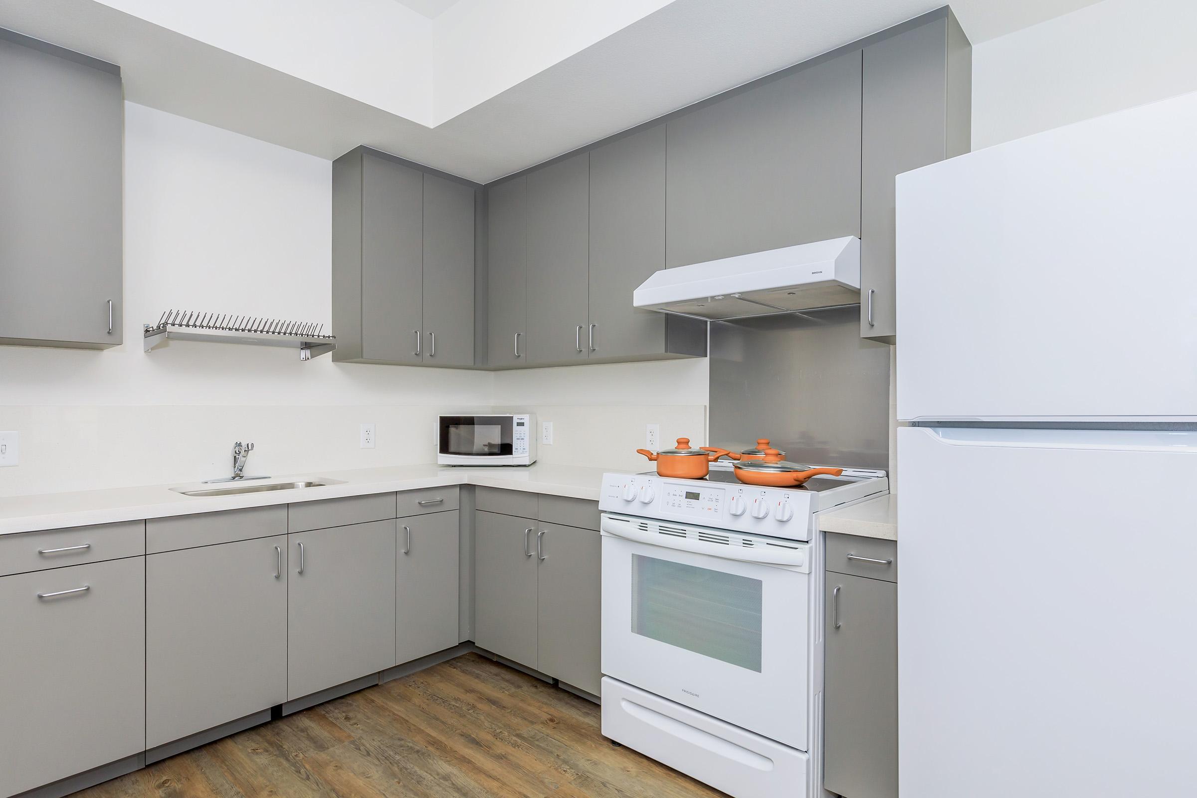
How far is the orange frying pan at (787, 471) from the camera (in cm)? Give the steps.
Opposite edges: (733, 464), (843, 472)
Actual size ≈ 33.3 cm
Apparent size = √((843 − 733)² + (472 − 464)²) = 110 px
Focal length ≈ 660 px
Distance = focal length × actual size / apparent size = 660 × 33.3 / 110 = 199.8 cm
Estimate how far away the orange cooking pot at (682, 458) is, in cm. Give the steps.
Opposite edges: (636, 450), (720, 456)
Actual size ≈ 28.4 cm
Apparent size = √((720 − 636)² + (456 − 450)²) = 84 px
Distance = focal length × actual size / apparent size = 660 × 28.4 / 84 = 223.1 cm
